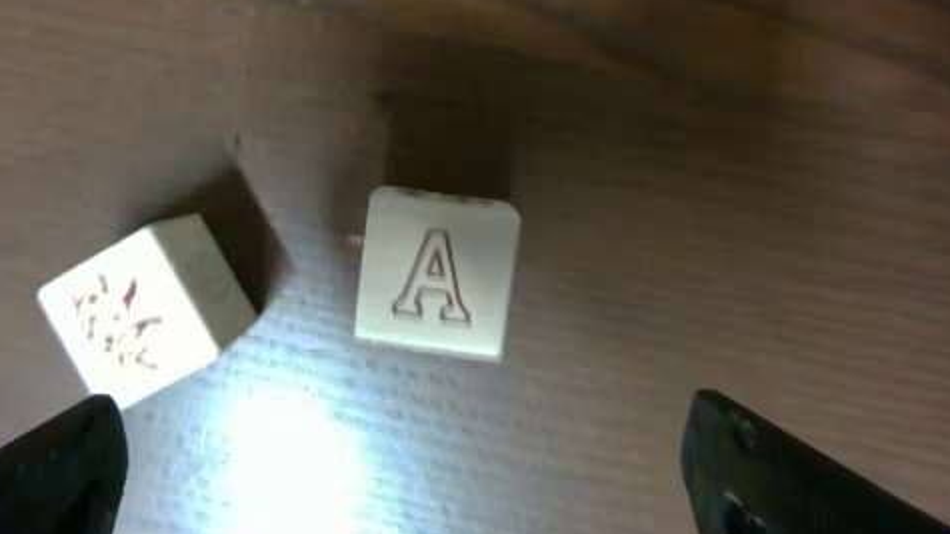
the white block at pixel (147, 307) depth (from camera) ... 13.3 cm.
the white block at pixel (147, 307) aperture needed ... 3.8 cm.
